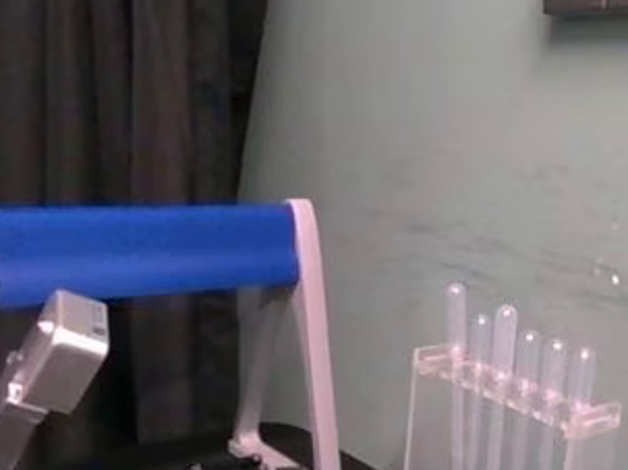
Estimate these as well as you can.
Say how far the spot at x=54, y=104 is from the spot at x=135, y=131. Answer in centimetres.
16.6 cm.
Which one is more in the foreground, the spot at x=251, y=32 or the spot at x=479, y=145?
The spot at x=479, y=145.
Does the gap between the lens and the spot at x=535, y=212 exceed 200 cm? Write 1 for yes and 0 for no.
0
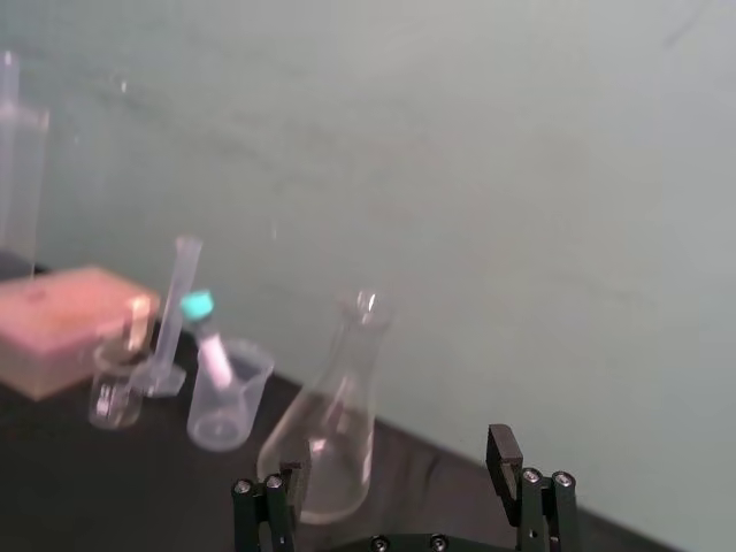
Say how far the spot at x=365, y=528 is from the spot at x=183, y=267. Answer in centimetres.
23.8 cm.
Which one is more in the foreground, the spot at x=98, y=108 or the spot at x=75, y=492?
The spot at x=75, y=492.
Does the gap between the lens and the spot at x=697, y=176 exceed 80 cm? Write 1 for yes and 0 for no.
0
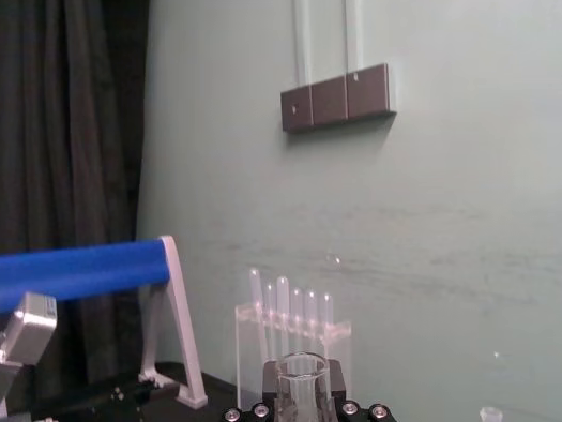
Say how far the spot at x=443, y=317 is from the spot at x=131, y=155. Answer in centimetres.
94.5 cm.
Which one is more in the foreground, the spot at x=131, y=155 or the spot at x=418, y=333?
The spot at x=418, y=333.
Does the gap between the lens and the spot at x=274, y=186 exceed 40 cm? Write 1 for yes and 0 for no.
1
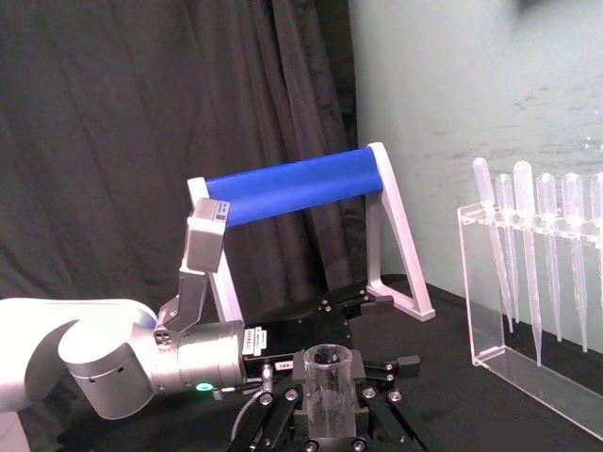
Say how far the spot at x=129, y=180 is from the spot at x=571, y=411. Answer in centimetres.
113.5 cm.
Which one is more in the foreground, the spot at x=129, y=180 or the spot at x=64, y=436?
The spot at x=64, y=436.
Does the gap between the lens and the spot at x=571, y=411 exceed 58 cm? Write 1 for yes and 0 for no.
0
